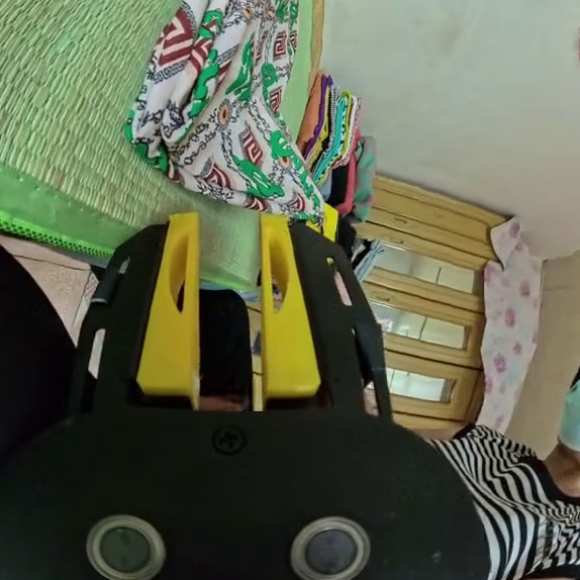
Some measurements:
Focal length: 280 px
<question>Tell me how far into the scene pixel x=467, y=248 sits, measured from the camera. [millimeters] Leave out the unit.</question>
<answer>1880</answer>
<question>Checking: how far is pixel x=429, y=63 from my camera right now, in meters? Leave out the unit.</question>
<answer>0.862</answer>
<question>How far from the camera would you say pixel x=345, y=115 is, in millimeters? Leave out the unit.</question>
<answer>1047</answer>
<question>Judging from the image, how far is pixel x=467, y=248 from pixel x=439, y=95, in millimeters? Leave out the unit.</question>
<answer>1176</answer>
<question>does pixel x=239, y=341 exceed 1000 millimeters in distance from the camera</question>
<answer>nope</answer>
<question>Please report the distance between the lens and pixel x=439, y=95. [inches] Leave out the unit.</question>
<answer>40.4</answer>
